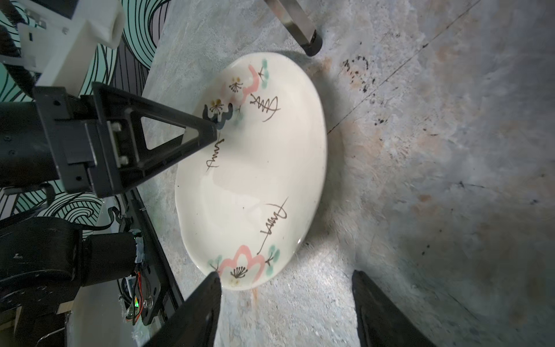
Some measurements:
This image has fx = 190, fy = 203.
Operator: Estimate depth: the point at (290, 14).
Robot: 13.5 centimetres.
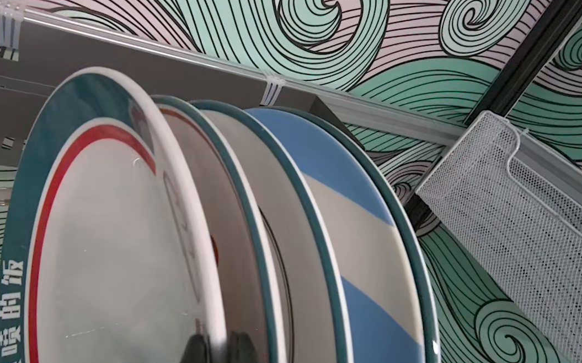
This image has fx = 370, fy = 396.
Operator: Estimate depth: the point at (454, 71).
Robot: 58.6 centimetres.
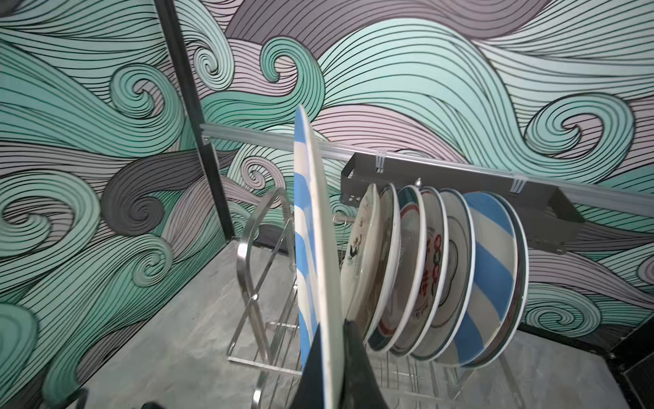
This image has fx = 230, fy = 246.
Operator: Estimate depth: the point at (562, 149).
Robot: 43.4 centimetres.
